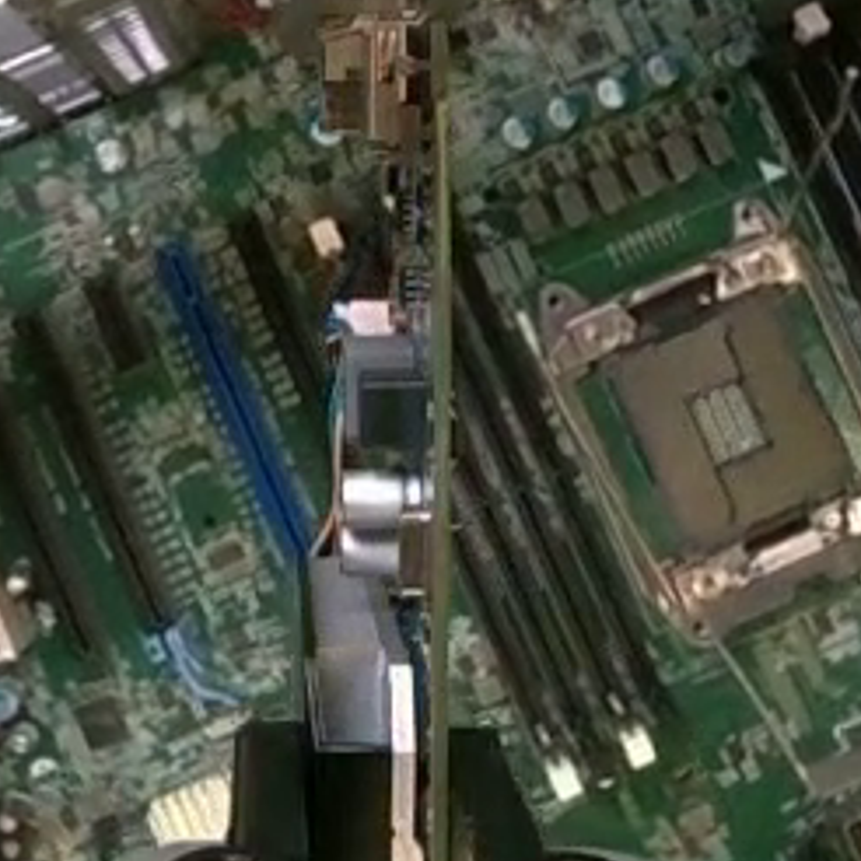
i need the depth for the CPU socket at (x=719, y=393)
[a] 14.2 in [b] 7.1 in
a
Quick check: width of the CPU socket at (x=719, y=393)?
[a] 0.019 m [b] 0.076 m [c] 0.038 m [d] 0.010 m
b
